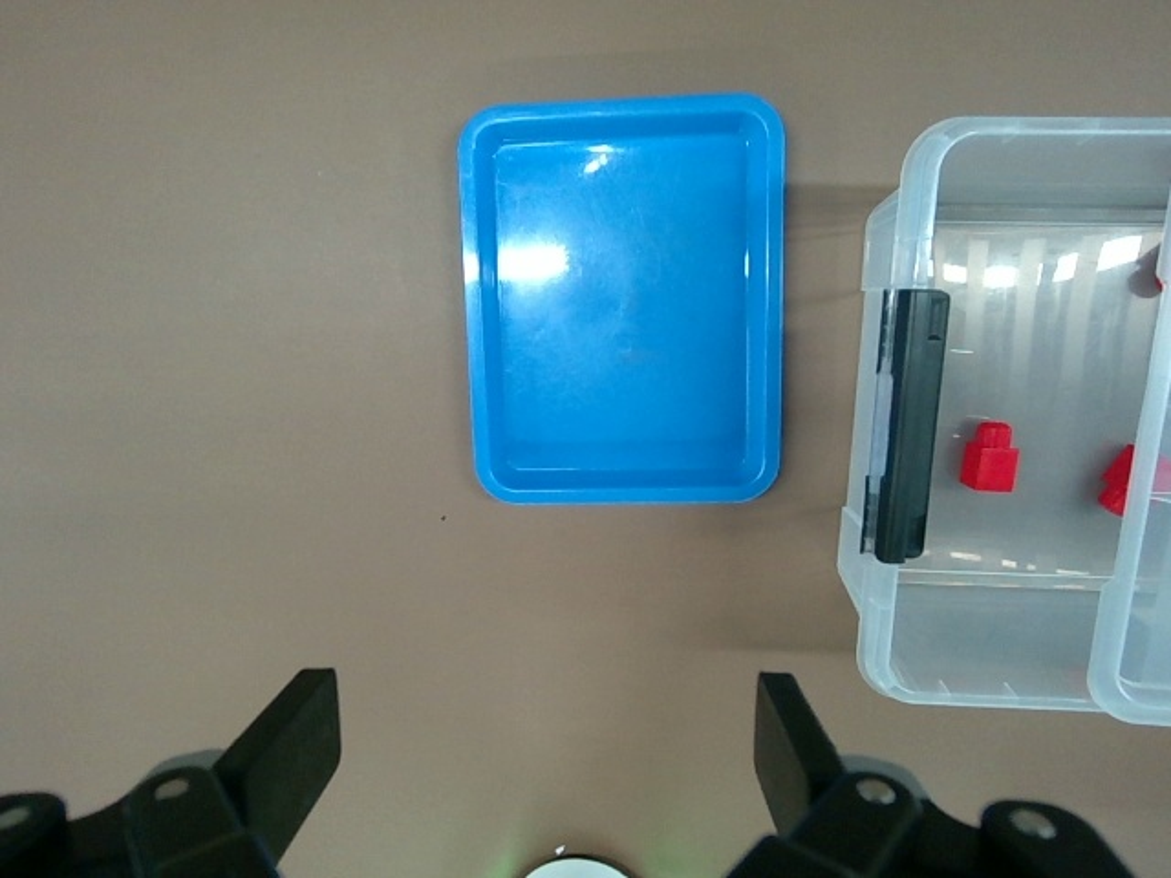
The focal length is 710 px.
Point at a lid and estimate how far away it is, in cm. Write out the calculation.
Location: (624, 218)
Opposite edges: (622, 99), (622, 502)
Size in the image = 502 - 99 = 403 px
Real size ≈ 33.1 cm
Distance from the camera = focal length × real size / size in the image = 710 × 33.1 / 403 = 58.3 cm
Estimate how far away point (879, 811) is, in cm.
10.0
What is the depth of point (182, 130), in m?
0.615
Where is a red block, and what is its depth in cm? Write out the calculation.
Location: (990, 456)
Opposite edges: (989, 421), (989, 491)
Size in the image = 491 - 421 = 70 px
Real size ≈ 5.9 cm
Distance from the camera = focal length × real size / size in the image = 710 × 5.9 / 70 = 59.8 cm
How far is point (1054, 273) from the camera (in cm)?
59.0
